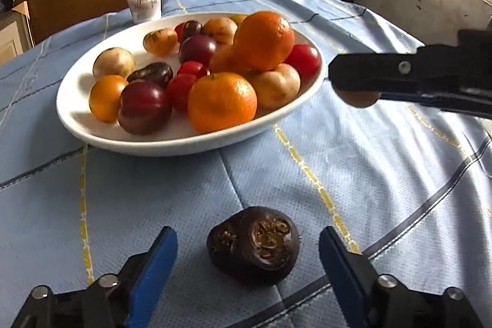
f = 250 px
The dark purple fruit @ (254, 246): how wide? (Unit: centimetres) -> 4.5 cm
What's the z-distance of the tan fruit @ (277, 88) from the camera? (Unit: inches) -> 6.9 in
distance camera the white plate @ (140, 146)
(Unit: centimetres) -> 13.7 cm
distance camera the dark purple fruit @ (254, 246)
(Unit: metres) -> 0.119 m
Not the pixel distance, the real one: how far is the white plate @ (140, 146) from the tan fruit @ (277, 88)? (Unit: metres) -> 0.102 m
